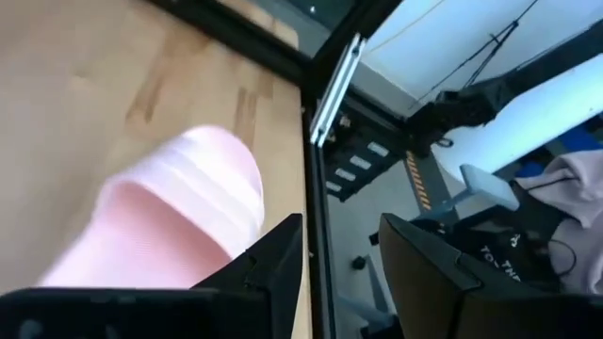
Tell me how far into the scene the point at <302, 318> sits, measured from the camera. Measure in millimeters.
=> 256 millimeters
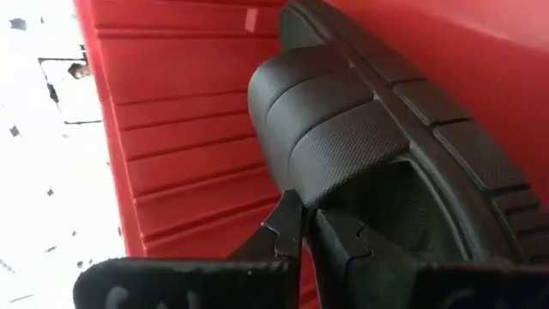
Tell me how far into the scene the point at <170, 124> sits, measured from the camera. Measure in millimeters.
=> 216 millimeters
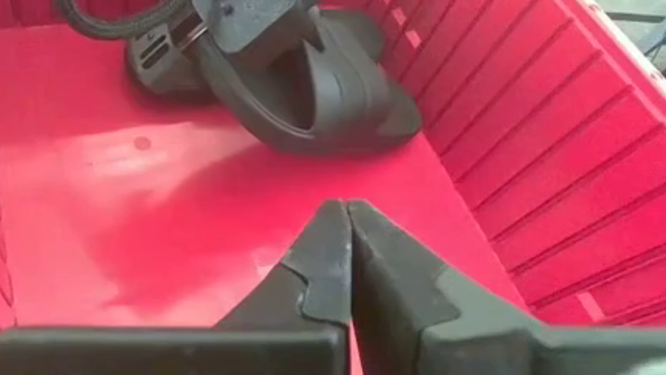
Tell me how far into the scene the point at <432, 6> sits, measured from the camera. Measure in millimeters.
=> 491 millimeters
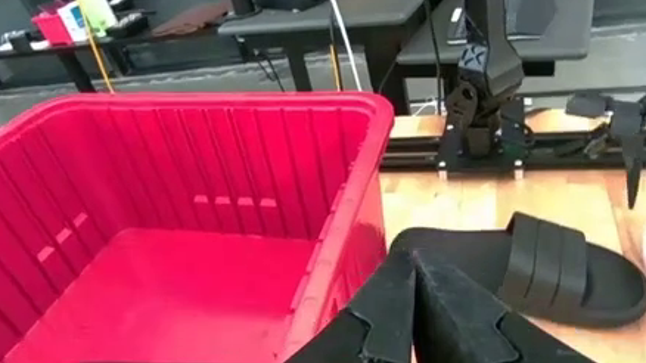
Tell me how far into the scene the point at <468, 70> sits, measured from the camera. Measure in millimeters.
=> 608 millimeters
